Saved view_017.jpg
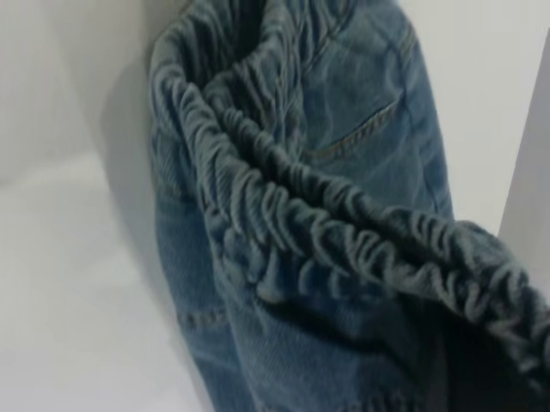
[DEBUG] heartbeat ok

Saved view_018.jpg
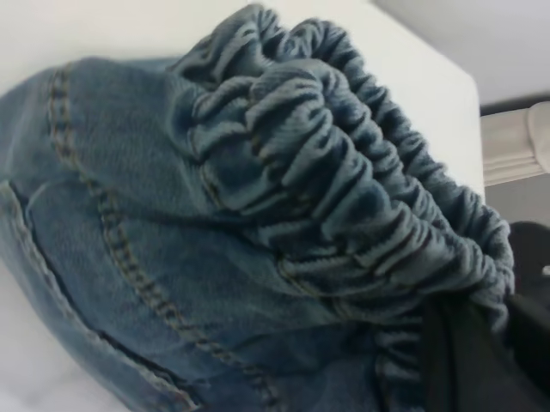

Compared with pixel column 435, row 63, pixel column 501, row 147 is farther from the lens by 438 millimeters.
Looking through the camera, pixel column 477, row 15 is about 882 millimeters away.
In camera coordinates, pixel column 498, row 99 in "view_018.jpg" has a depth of 1275 millimeters.
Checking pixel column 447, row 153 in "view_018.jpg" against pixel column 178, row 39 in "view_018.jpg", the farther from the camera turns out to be pixel column 447, row 153 in "view_018.jpg".
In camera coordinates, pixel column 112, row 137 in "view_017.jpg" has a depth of 200 millimeters.
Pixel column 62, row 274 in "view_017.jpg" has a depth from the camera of 209 millimeters.
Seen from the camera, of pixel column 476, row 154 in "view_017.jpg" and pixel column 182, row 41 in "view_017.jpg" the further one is pixel column 476, row 154 in "view_017.jpg".
